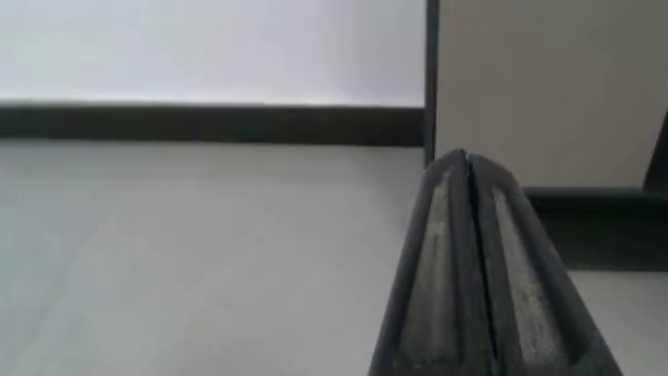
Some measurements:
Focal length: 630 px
**Please identify which of point x=101, y=361 and point x=182, y=224 is nearest the camera.**
point x=101, y=361

**Depth reading at point x=134, y=6? (Unit: centimetres) Leave out the unit.**
79.8

**When you look at this photo, can you tell me which of the two, point x=311, y=60 or point x=265, y=375, is positioned farther away from the camera that took it?**
point x=311, y=60

**Give the depth of point x=417, y=6 relative to the camera. (Unit: centimetres) Leave out the unit.**
73.8

**depth from camera for point x=14, y=81
(Unit: centimetres) Leave out the unit.**
89.6

